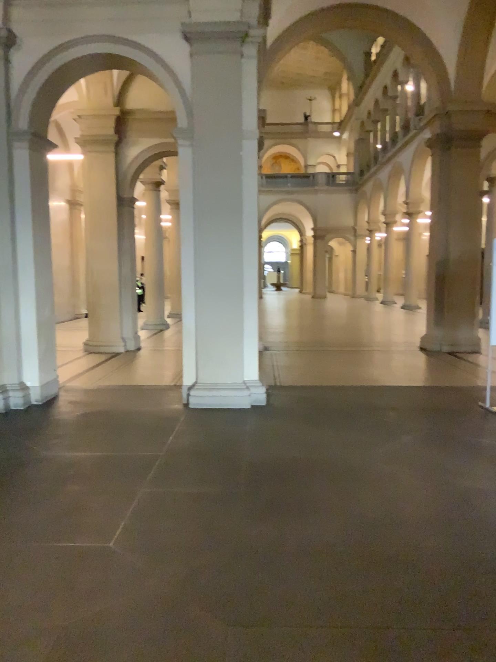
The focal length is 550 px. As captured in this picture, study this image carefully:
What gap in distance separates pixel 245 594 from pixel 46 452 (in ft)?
8.73

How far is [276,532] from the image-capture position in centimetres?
323

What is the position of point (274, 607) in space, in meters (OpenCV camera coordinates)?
(0.12, 1.31, 2.52)

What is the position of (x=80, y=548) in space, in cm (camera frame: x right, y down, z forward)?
(-94, 126, 306)

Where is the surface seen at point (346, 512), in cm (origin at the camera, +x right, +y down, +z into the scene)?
(64, 121, 351)

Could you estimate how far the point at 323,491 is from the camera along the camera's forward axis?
3844 mm

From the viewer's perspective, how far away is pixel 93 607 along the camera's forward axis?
2.52 metres

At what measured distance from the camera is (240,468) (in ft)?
14.2

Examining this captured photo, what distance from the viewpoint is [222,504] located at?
3641 mm

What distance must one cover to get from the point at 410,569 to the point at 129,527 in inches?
64.4

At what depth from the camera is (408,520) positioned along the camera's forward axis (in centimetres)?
339

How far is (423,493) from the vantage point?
379 centimetres

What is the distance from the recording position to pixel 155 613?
248cm

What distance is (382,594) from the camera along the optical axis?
262 centimetres
